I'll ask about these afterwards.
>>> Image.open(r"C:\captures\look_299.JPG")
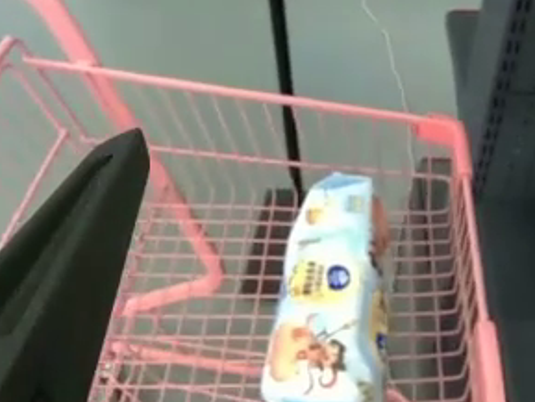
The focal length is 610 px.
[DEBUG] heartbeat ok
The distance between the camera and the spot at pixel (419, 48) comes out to 1.73 meters.
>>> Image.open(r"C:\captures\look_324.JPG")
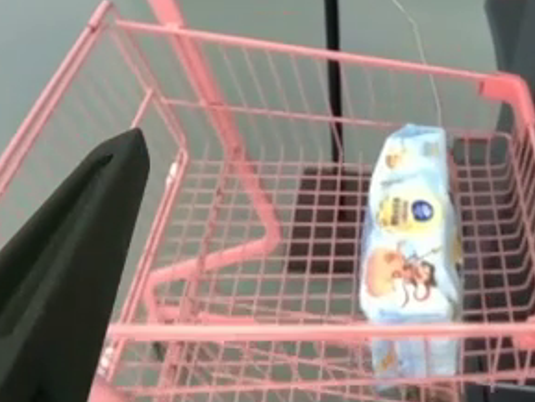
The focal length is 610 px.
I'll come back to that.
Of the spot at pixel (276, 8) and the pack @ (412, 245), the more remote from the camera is the spot at pixel (276, 8).
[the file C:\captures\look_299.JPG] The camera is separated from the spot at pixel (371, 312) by 0.47 meters.
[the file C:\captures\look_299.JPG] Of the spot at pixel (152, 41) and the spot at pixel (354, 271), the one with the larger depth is the spot at pixel (152, 41).
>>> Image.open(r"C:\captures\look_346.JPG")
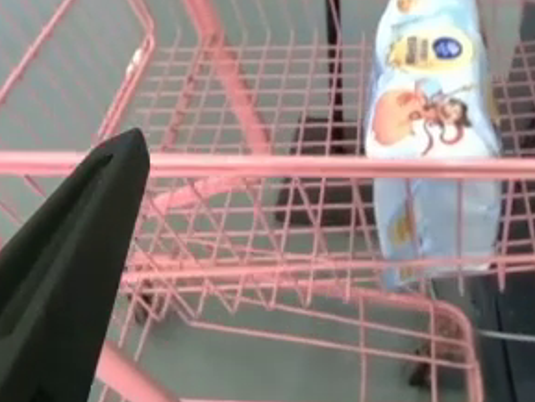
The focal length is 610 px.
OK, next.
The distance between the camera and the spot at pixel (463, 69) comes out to 0.36 meters.
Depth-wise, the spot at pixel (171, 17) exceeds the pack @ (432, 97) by 1.28 meters.
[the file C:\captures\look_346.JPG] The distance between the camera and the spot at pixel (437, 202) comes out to 0.33 meters.
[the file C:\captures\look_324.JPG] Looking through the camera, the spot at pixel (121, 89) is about 1.69 meters away.
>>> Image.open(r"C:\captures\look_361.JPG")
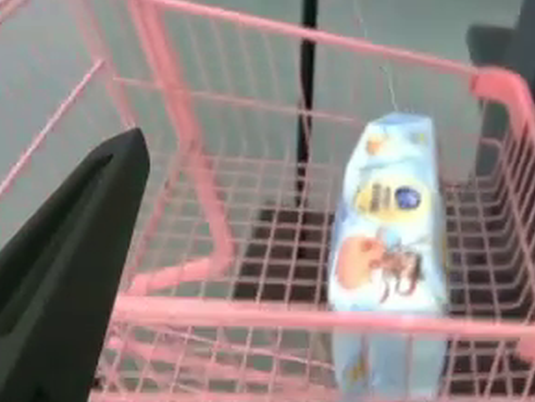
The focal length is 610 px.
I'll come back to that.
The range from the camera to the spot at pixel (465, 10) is 2.09 meters.
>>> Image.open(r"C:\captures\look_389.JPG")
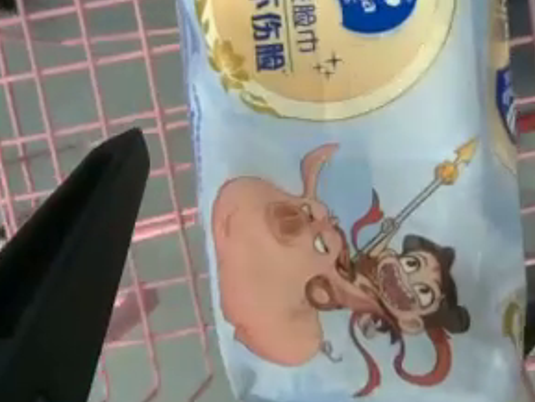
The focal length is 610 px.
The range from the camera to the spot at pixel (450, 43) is 0.12 meters.
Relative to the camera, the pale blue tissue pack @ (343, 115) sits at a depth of 0.13 meters.
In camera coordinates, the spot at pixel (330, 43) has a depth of 0.13 meters.
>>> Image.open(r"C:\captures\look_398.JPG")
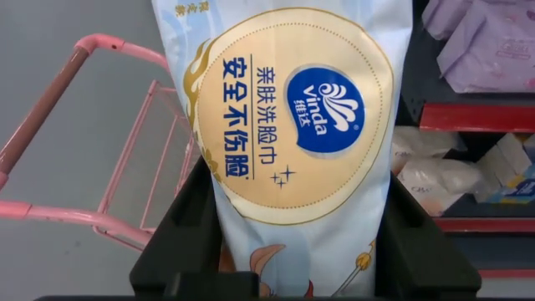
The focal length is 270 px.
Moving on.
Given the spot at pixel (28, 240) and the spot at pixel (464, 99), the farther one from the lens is the spot at pixel (28, 240).
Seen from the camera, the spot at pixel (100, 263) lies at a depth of 1.11 meters.
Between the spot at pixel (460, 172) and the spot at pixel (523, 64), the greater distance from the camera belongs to the spot at pixel (460, 172).
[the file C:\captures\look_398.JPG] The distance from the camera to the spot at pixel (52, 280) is 1.09 meters.
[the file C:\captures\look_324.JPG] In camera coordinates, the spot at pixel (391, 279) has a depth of 0.47 meters.
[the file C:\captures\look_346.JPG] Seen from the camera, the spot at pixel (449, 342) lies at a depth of 0.86 meters.
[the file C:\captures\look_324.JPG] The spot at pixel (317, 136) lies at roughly 1.53 meters from the camera.
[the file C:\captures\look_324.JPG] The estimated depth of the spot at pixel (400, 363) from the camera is 0.48 meters.
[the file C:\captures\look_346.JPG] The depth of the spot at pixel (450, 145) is 0.32 meters.
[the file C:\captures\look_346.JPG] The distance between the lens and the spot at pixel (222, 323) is 0.98 meters.
